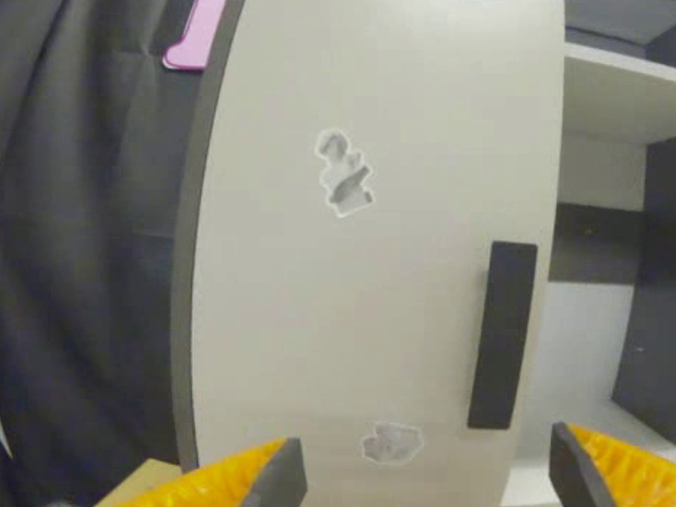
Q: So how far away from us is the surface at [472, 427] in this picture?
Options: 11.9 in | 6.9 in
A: 11.9 in
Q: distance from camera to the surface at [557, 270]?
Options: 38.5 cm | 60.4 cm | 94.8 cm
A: 60.4 cm
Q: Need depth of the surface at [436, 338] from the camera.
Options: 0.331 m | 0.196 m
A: 0.331 m
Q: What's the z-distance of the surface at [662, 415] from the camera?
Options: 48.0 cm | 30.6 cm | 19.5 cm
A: 48.0 cm
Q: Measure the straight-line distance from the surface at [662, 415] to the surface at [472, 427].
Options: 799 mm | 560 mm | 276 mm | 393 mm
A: 393 mm
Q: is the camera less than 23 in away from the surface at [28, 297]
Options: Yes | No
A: No
